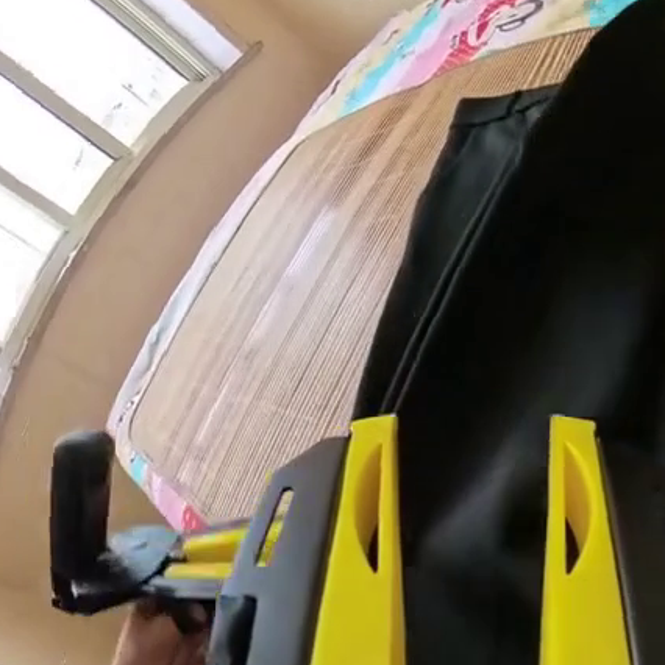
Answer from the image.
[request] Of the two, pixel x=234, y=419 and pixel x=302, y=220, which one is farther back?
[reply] pixel x=302, y=220
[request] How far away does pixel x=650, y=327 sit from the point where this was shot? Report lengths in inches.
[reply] 7.5 inches
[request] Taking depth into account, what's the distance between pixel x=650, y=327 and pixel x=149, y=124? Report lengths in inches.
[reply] 73.8 inches
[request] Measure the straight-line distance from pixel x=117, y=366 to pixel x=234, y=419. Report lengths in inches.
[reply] 42.6 inches
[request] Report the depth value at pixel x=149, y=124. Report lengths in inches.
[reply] 63.6 inches
